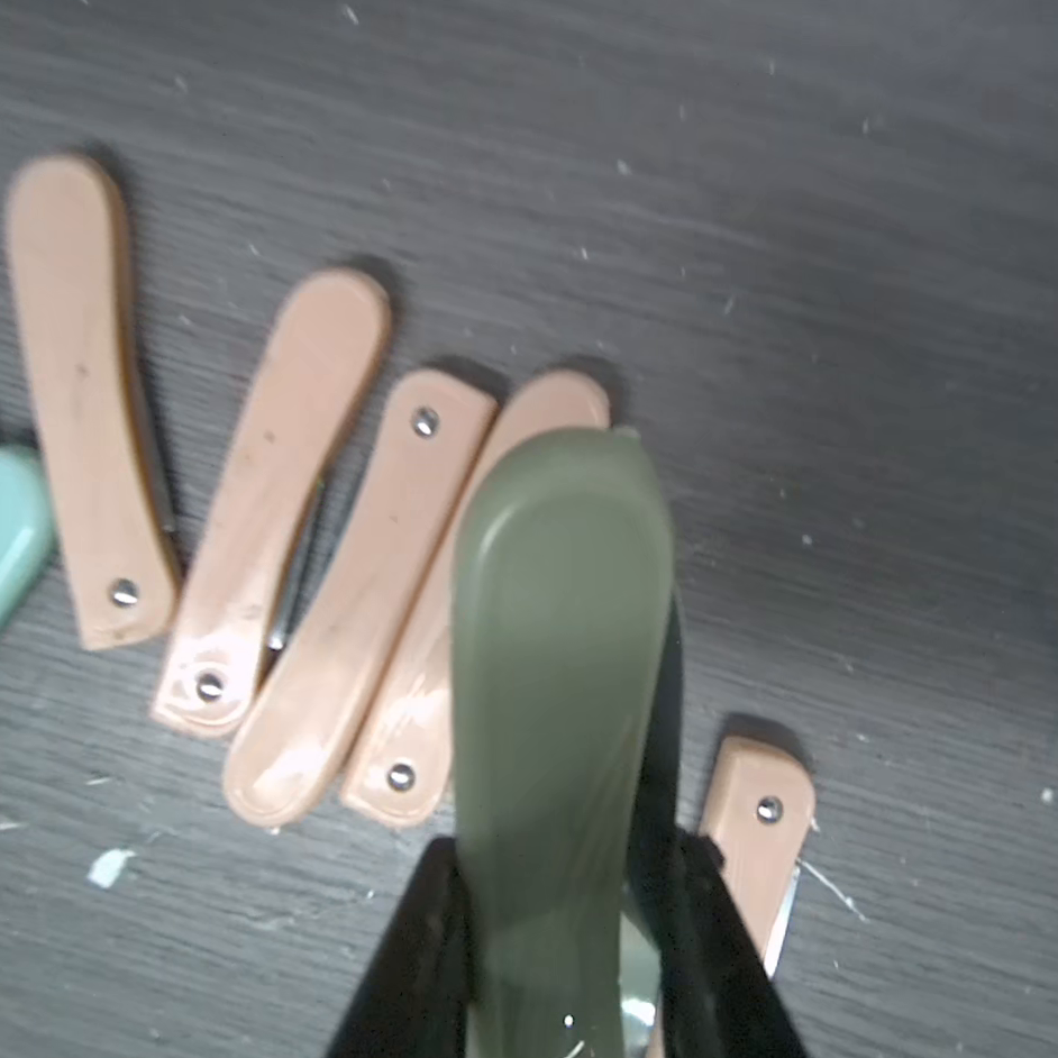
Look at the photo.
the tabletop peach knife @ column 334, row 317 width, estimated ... 0.8 in.
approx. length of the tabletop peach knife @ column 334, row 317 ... 3.9 in.
